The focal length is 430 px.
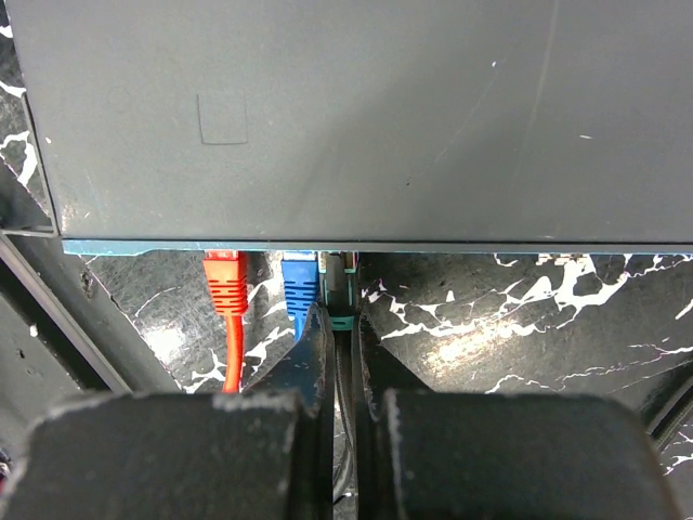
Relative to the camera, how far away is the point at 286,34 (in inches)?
4.03

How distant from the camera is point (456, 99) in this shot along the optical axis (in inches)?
4.04

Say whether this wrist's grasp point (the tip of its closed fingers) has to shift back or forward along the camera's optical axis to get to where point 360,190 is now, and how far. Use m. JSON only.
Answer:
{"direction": "back", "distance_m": 0.037}

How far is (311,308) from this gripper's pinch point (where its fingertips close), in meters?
0.015

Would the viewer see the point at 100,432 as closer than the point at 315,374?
Yes

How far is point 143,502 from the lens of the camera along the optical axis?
0.029 meters

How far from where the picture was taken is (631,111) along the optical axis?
0.099 m

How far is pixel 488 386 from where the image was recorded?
17.5 centimetres

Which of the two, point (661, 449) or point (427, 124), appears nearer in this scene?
point (427, 124)

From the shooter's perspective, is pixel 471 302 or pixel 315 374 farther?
pixel 471 302

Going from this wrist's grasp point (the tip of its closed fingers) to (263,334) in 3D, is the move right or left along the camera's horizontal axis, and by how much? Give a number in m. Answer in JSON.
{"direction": "left", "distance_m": 0.035}

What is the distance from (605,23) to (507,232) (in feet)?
0.169

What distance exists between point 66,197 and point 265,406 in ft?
0.396

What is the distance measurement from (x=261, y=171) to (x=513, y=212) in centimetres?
6.7

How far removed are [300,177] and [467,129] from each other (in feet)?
0.145

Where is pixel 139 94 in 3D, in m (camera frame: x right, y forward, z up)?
(-0.056, 0.111, 0.045)

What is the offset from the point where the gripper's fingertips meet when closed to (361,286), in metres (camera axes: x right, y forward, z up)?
(0.006, 0.018, 0.011)

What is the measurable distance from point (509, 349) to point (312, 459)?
0.136 m

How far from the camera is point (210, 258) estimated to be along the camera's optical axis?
14.9 centimetres

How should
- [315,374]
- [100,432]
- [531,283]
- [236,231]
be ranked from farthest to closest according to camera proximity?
[531,283] → [236,231] → [315,374] → [100,432]

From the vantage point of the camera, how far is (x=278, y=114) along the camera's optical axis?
108mm

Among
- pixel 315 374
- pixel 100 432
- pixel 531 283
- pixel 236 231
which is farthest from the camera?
pixel 531 283

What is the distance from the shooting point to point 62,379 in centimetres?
19.6

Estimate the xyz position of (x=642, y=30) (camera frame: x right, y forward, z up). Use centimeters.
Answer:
(6.6, 9.4, 5.2)

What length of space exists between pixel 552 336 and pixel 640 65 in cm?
10.1

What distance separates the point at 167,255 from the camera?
0.566 feet

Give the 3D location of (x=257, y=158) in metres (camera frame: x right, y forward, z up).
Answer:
(-0.025, 0.113, 0.028)
